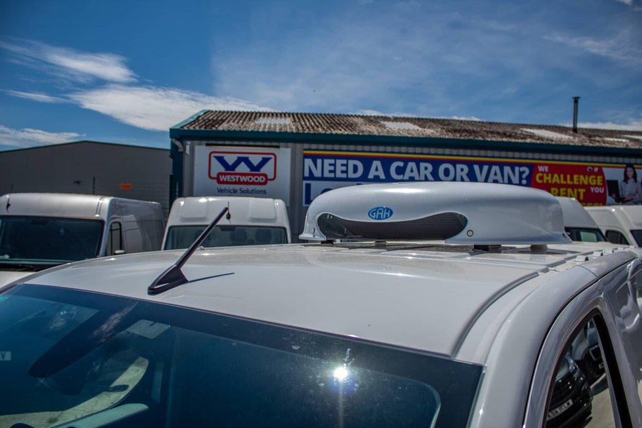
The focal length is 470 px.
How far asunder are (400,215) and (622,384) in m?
1.28

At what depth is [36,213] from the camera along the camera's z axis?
6695 mm

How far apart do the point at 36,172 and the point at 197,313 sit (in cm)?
2371

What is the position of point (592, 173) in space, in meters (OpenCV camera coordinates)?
(8.17, -1.21, 14.22)

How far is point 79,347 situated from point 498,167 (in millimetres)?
13297

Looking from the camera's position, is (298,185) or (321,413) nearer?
(321,413)

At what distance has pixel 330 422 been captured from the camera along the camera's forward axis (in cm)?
114

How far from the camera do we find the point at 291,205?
41.7 feet

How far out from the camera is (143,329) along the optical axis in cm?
157

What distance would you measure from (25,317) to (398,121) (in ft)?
56.1

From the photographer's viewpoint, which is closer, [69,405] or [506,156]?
[69,405]

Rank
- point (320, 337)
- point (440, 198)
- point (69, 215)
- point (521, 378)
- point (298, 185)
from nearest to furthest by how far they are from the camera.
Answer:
point (521, 378), point (320, 337), point (440, 198), point (69, 215), point (298, 185)

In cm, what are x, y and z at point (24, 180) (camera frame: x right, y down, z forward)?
(-1360, -153, 2172)

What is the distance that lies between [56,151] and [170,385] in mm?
22861

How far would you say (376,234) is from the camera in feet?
9.44

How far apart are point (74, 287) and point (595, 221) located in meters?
9.93

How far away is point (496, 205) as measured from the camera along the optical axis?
247cm

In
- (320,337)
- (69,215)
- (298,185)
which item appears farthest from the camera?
(298,185)

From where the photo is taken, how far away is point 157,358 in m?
1.71

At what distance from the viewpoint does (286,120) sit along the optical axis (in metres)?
15.9

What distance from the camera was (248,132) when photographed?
40.6 feet

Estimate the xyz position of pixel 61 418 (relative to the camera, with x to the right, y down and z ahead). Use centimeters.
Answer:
(-94, 74, 171)

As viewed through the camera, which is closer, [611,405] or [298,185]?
[611,405]
